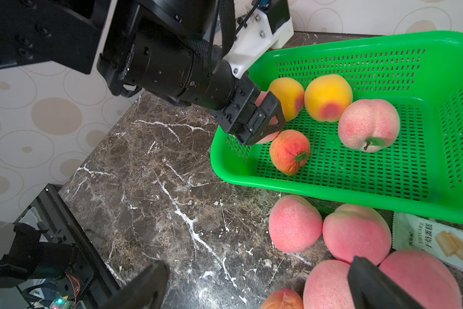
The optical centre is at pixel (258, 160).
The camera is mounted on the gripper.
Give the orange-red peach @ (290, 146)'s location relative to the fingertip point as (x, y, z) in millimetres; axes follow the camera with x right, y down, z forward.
(47, -71, 209)

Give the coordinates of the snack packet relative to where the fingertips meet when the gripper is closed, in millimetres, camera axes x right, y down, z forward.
(239, 48, 142)

